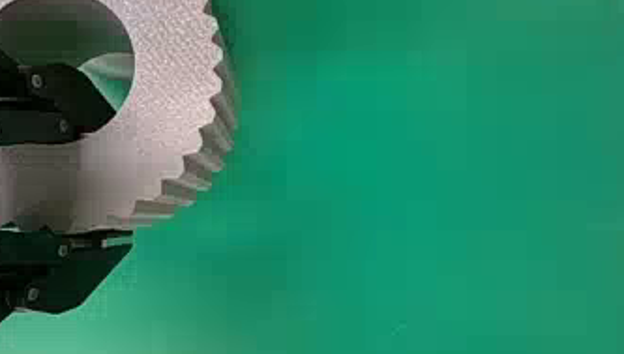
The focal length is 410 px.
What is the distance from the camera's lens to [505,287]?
32.9 cm

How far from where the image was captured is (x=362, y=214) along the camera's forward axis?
30.0cm

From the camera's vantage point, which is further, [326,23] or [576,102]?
[576,102]

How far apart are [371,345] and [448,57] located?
236 millimetres

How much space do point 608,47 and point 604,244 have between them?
188 millimetres

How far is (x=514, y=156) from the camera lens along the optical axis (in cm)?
34.7

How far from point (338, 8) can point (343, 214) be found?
158 mm

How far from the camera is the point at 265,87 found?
290 millimetres

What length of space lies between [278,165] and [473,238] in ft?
0.55

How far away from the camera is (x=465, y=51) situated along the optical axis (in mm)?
346

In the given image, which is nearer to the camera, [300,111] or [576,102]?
[300,111]

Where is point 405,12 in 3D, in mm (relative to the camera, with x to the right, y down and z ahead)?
(75, -133, 332)

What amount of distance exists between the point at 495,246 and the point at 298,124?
0.615 ft

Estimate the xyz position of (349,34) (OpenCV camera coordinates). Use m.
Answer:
(0.028, -0.109, 0.314)

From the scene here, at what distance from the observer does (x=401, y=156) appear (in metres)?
0.32

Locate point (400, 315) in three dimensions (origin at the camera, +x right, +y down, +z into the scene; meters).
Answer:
(0.065, 0.103, 0.299)

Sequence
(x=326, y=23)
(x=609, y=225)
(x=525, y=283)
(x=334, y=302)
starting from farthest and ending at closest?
(x=609, y=225), (x=525, y=283), (x=326, y=23), (x=334, y=302)

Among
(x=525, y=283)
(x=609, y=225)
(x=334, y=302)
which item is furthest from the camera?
(x=609, y=225)

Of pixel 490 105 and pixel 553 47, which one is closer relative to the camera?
pixel 490 105

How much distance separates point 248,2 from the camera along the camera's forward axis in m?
0.29

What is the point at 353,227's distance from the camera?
0.30 metres

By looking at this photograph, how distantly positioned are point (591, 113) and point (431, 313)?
0.802 feet

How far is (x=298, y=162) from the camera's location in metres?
0.29
